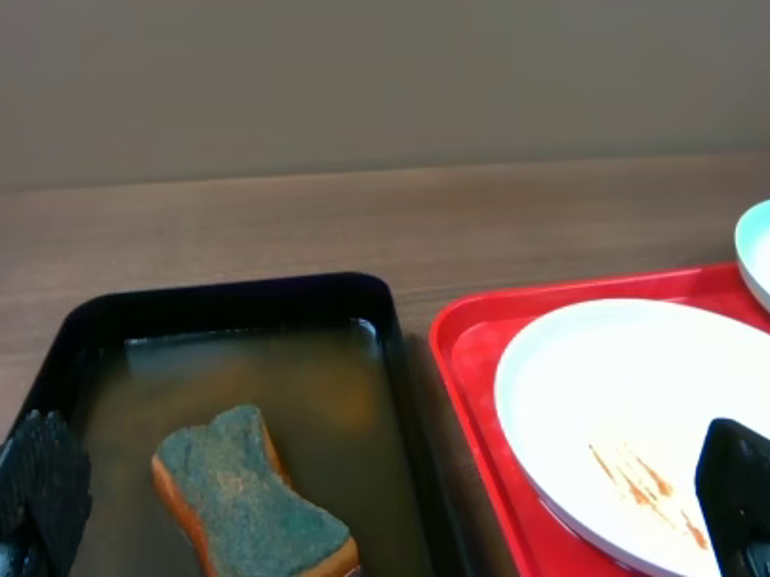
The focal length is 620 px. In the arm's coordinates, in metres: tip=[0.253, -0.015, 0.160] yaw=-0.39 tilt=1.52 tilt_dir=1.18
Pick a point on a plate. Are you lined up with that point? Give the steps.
Plate: at (626, 368)
Going straight down, the gripper lands: below the image
Offset right in the image ≈ 0.134 m
Offset up in the image ≈ 0.205 m
Image right, in the arm's axes = (cos(yaw), sin(yaw)) = (cos(-0.39), sin(-0.39)) = (0.925, -0.380)
Image up, in the arm's axes = (-sin(yaw), cos(yaw)) = (0.380, 0.925)
Move = offset right × image right + offset up × image up = 0.134 × (0.925, -0.380) + 0.205 × (0.380, 0.925) = (0.202, 0.139) m
Goal = tip + move = (0.253, -0.015) + (0.202, 0.139) = (0.455, 0.124) m
Length of the move = √(0.202² + 0.139²) = 0.245 m
Lined up (within 0.02 m)? 0.245 ≥ 0.02, so no
